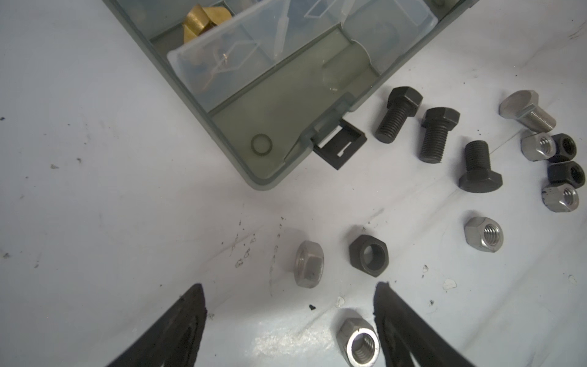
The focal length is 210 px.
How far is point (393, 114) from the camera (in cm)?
16.3
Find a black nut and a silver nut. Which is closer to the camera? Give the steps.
Black nut: pixel (374, 265), depth ≈ 14.2 cm
Silver nut: pixel (484, 233), depth ≈ 17.0 cm
Depths: 14.2 < 17.0
Answer: black nut
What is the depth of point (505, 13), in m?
0.237
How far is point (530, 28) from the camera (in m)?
0.242
